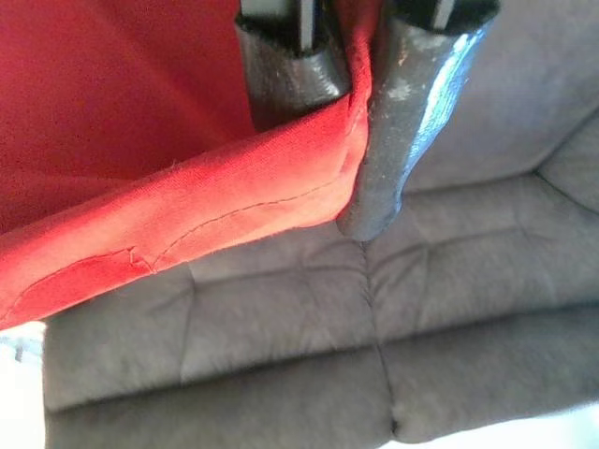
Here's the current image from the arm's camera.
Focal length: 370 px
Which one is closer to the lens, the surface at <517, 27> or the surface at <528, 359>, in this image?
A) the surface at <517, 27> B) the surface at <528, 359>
A
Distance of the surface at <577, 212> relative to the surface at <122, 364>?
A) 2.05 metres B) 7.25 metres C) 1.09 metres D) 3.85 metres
C
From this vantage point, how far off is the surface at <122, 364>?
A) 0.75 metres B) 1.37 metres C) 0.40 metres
A
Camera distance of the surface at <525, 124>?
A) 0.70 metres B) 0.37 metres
A
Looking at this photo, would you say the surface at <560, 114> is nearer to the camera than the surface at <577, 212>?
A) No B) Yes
B
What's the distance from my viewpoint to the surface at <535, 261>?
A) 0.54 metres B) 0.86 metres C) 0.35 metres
B
